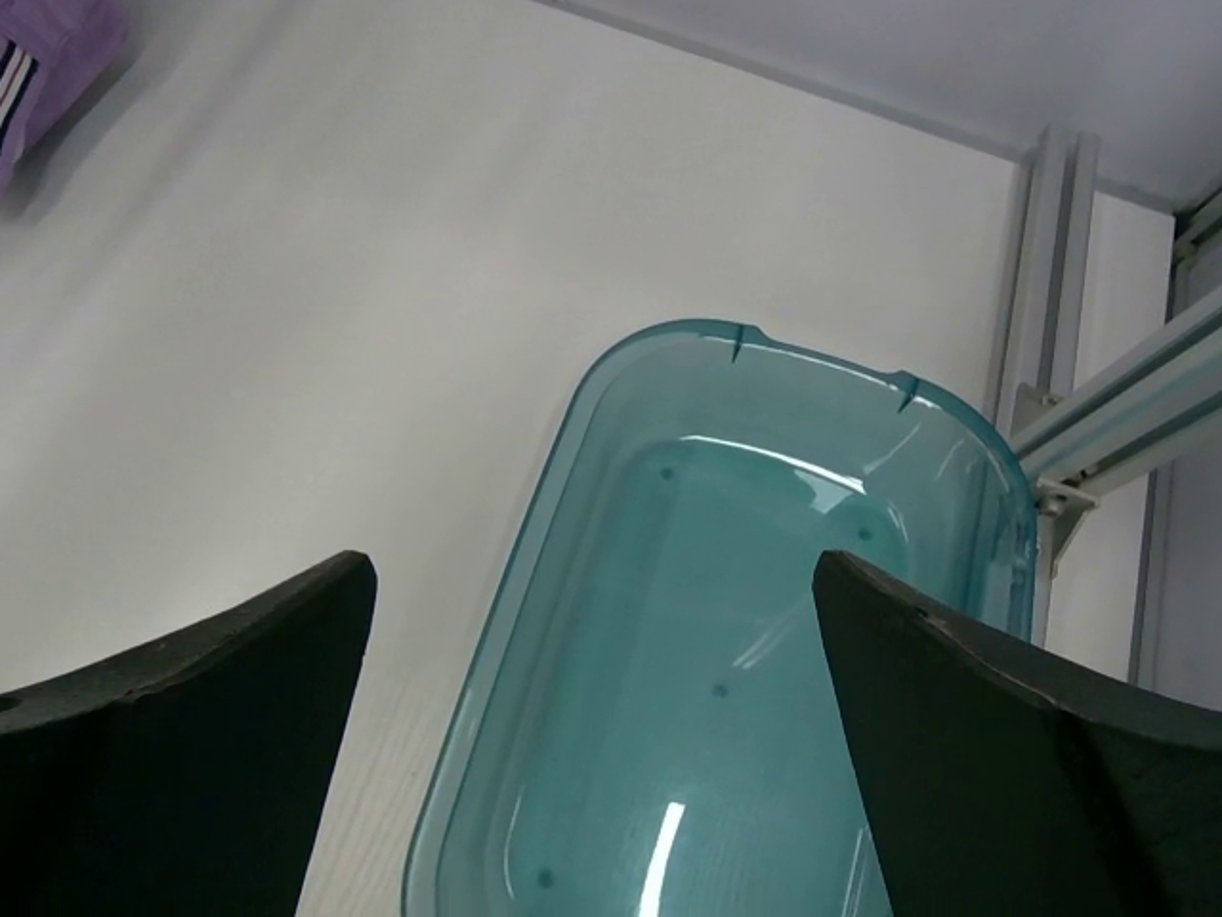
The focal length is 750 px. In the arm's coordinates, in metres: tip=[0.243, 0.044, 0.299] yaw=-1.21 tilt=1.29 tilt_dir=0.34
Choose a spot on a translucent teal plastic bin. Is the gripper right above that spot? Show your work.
Translucent teal plastic bin: pixel (642, 763)
Going straight down, the gripper lands at: (563, 710)
Gap right in the image: about 0.043 m
Gap up in the image: about -0.027 m
Image right, in the arm's axes = (cos(yaw), sin(yaw)) = (cos(-1.21), sin(-1.21)) = (0.353, -0.936)
Image up, in the arm's axes = (-sin(yaw), cos(yaw)) = (0.936, 0.353)
Move = gap right * image right + gap up * image up = 0.043 * (0.353, -0.936) + (-0.027) * (0.936, 0.353) = (-0.010, -0.050) m
New position = tip + move = (0.243, 0.044) + (-0.010, -0.050) = (0.233, -0.006) m
Length of the move = sqrt((-0.010)^2 + (-0.050)^2) = 0.051 m
Lined up (within 0.02 m)? 0.051 >= 0.02, so no
